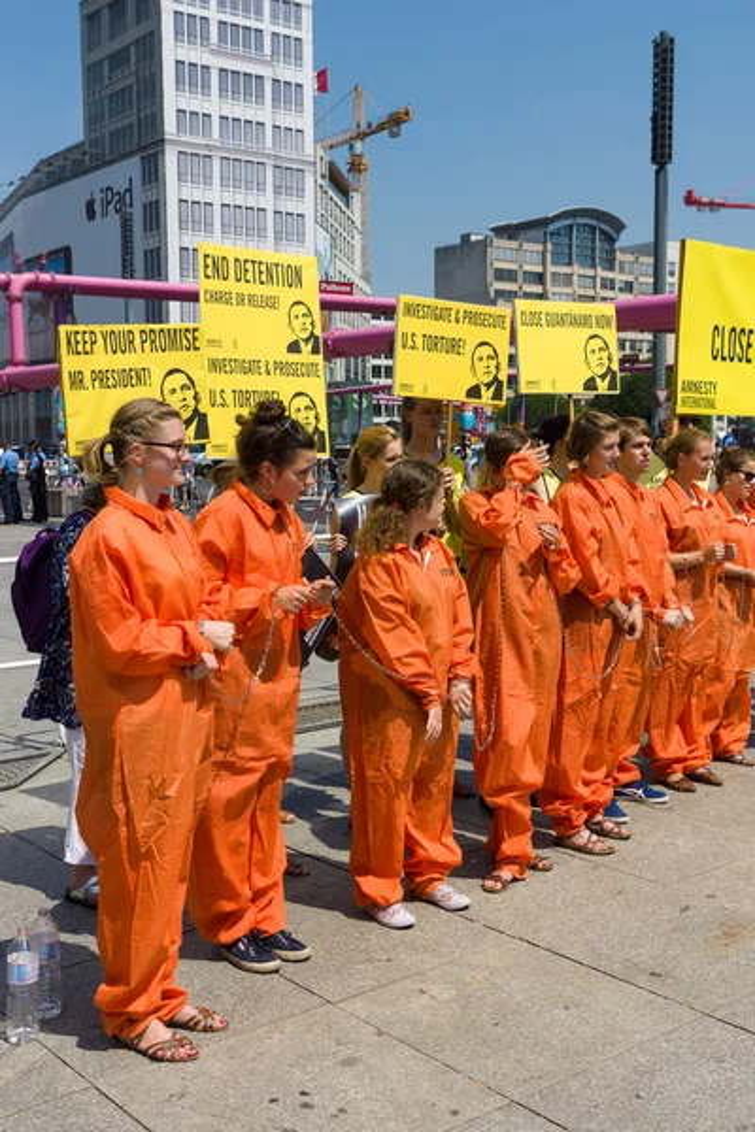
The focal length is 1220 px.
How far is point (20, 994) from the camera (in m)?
3.553
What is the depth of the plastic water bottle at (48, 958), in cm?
385.7
